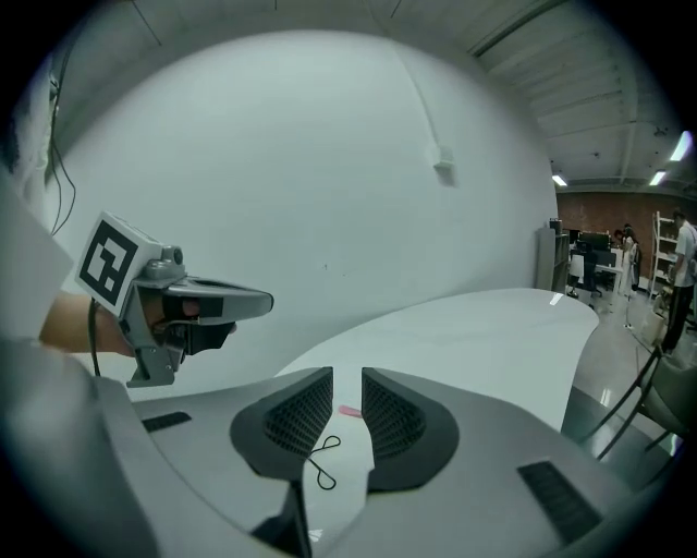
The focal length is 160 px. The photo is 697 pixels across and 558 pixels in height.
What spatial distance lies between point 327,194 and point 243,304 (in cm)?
45.1

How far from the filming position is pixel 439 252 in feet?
1.998

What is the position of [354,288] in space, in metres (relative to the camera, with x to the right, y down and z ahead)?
(0.033, 0.003, 0.562)

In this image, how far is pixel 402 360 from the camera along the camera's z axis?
360 mm

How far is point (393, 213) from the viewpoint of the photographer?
53.4 cm

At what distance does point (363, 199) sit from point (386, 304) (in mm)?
376

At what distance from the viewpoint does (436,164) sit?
19.78 inches

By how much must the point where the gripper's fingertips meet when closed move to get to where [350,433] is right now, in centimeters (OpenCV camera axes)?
(1.6, 17.9, 10.7)

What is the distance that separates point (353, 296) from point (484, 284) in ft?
2.336

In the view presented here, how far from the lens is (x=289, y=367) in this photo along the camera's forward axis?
0.390m

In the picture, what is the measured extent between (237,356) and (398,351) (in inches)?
21.18

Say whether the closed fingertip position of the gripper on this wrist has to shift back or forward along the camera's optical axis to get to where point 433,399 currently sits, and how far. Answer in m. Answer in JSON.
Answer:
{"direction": "back", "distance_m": 0.047}

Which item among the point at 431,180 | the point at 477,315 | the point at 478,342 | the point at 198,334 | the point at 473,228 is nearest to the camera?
the point at 198,334

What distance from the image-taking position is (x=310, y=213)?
1.569 ft

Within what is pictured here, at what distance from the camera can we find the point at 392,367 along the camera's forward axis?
0.343 metres

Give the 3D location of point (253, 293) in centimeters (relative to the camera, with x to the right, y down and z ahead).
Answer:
(-9.3, 0.6, 15.7)

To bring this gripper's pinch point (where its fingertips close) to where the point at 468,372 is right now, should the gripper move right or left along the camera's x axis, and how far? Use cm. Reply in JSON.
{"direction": "right", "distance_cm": 26.5}

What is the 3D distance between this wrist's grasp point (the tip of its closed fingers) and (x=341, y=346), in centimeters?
36.9

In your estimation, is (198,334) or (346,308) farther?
(346,308)

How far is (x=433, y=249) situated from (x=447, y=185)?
278 millimetres

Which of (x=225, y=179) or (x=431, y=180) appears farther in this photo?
(x=431, y=180)

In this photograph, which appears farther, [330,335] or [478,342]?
[330,335]

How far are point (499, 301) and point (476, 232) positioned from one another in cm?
33.3

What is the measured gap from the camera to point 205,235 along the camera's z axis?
0.415 m

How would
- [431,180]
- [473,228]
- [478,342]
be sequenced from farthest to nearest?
[473,228]
[431,180]
[478,342]

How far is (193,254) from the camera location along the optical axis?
0.415 m

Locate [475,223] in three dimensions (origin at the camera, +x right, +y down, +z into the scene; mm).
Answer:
(605, -295, 624)
